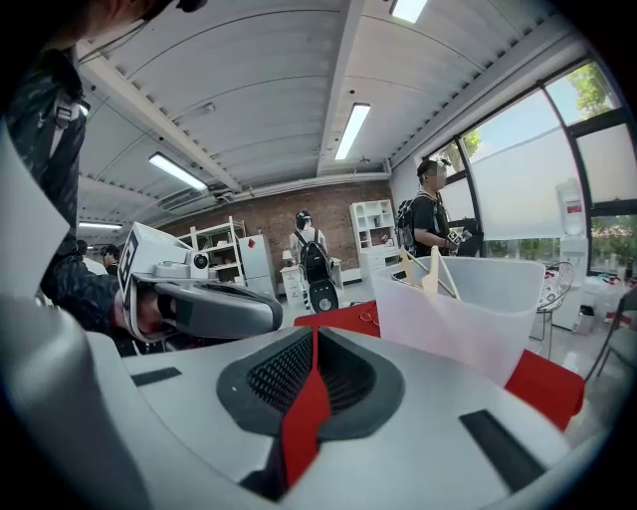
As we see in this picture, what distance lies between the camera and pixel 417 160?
2.649 meters

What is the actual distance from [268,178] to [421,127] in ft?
11.679

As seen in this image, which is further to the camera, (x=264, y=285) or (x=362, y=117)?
(x=264, y=285)

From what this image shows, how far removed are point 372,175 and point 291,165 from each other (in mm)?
2027

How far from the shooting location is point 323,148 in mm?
2399

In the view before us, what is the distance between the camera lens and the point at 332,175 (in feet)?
11.081

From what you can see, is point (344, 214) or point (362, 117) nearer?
point (362, 117)

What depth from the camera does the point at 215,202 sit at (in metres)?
3.352

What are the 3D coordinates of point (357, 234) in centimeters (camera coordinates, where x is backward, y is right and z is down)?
(-368.4, 103.4, -46.3)

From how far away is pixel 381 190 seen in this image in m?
3.901

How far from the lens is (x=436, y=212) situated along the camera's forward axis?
100.2 centimetres

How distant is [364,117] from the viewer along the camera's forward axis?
1471mm

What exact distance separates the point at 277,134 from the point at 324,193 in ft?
6.491

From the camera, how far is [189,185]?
248.4 cm

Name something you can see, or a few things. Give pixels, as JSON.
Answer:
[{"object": "container", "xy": [468, 320]}, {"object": "hangers", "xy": [433, 274]}]

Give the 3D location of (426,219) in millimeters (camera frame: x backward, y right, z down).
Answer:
(-1011, 855, -260)

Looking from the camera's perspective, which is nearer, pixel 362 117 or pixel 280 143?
pixel 362 117

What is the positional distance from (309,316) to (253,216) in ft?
11.698
